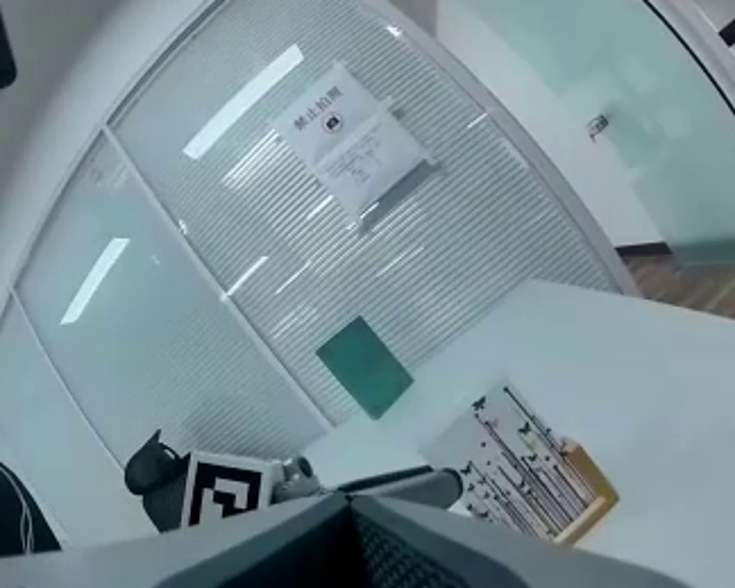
Operator: When you look at this photo, can you tell me which of the two, pixel (82, 91) or the card near (525, 468), is positioned farther away from the camera that took it?
Robot: Pixel (82, 91).
Operator: Depth estimate for pixel (355, 430), please.
Robot: 97 centimeters.
Operator: Say the depth of pixel (241, 291).
Robot: 123 centimeters.
Operator: Please report the distance between the lens and pixel (257, 185).
Robot: 120 centimeters.
Operator: What is the depth value of pixel (73, 212)?
Robot: 134 centimeters.
Operator: Please estimate how far pixel (355, 430) lies from the card near (525, 468).
Robot: 81 centimeters.
